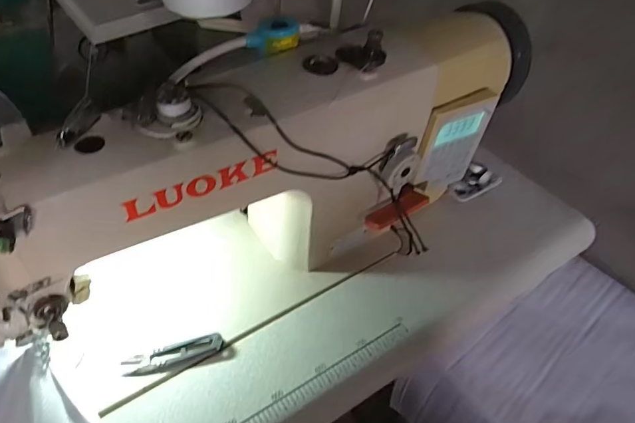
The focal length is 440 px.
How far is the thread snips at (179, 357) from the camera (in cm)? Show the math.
Edge pixels: (122, 372), (225, 340)
Real size: about 10.7 cm
Apparent size = sqrt((225 - 122)^2 + (372 - 340)^2) = 108 px
Depth = focal length * real size / apparent size = 440 * 10.7 / 108 = 43.6 cm
